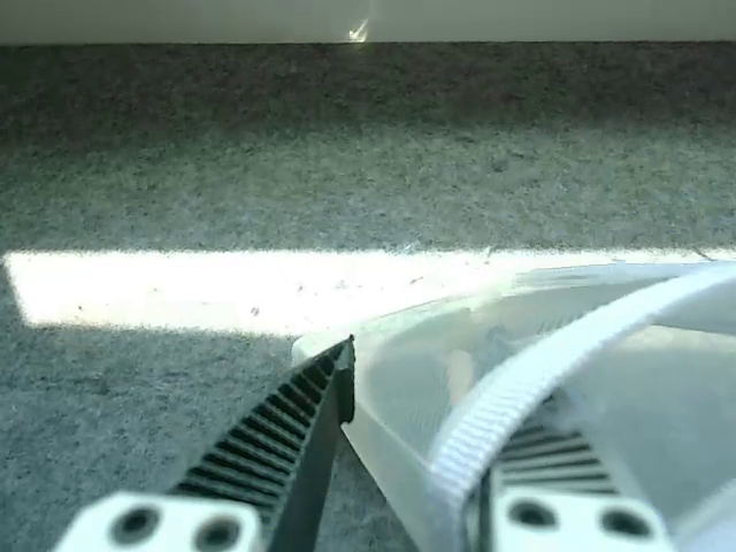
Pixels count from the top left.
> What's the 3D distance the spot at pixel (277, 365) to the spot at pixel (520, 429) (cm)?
Looks like 19.4 cm.
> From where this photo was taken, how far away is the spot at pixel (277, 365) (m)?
The spot at pixel (277, 365) sits about 0.269 m away.
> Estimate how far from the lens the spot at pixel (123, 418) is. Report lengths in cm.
25.6 cm, roughly.
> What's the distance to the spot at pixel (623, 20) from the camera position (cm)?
Roughly 39.6 cm.
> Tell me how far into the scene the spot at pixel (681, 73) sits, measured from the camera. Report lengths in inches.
Looks like 14.6 in.
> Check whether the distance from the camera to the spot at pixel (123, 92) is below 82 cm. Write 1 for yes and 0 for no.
1
